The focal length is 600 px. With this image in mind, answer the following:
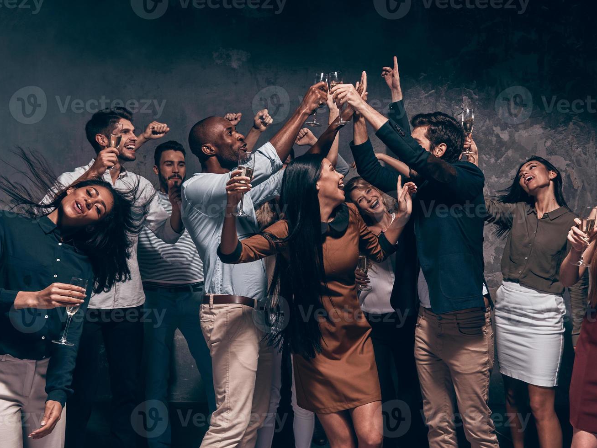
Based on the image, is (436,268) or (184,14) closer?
(436,268)

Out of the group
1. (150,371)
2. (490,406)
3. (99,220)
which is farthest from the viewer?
(490,406)

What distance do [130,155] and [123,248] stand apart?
1.01m

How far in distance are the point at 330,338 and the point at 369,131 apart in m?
2.46

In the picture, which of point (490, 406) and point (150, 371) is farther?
point (490, 406)

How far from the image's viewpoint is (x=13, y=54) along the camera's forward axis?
14.9 feet

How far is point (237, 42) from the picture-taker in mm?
4554

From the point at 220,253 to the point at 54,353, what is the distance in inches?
30.4

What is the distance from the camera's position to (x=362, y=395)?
2.52m

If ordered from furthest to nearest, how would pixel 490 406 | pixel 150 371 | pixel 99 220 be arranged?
pixel 490 406, pixel 150 371, pixel 99 220

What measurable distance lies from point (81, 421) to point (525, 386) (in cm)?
295

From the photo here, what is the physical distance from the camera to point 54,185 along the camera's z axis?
3.29m

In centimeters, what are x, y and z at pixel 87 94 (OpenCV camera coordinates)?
(-157, -96, 452)

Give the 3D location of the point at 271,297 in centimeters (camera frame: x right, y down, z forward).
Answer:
(-13, 34, 283)

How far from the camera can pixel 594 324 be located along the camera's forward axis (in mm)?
2426

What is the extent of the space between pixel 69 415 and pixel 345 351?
64.8 inches

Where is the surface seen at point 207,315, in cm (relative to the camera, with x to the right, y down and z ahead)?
(-43, 43, 282)

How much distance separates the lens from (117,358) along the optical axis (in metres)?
3.37

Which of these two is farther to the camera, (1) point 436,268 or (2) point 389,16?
(2) point 389,16

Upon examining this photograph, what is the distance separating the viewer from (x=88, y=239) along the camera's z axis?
260cm

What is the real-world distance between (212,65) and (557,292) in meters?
2.87

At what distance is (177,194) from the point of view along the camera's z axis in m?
3.37

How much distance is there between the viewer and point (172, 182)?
3855 mm
